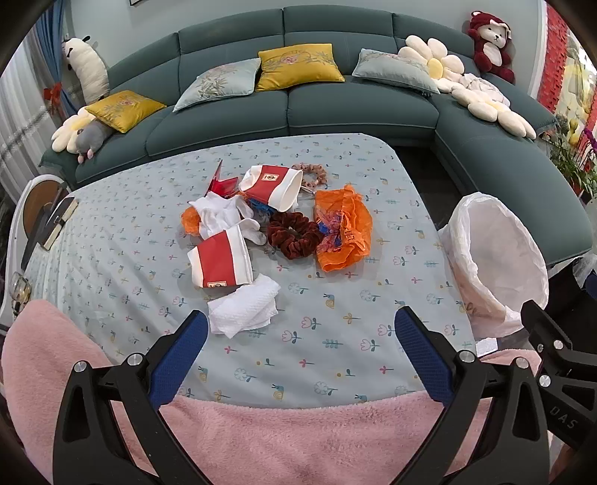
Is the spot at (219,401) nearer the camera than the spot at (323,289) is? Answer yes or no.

Yes.

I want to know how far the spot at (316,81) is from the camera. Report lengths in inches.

36.0

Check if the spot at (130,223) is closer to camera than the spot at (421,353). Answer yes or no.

No.

